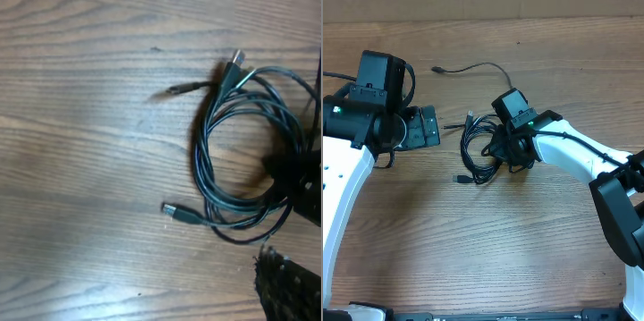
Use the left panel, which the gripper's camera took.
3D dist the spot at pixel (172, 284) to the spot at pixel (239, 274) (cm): 7.7
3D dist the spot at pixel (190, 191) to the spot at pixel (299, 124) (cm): 13.7
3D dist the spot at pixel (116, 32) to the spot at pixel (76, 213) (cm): 18.6
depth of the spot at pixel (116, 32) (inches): 11.1
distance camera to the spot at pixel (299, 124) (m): 0.330
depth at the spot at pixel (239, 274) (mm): 336
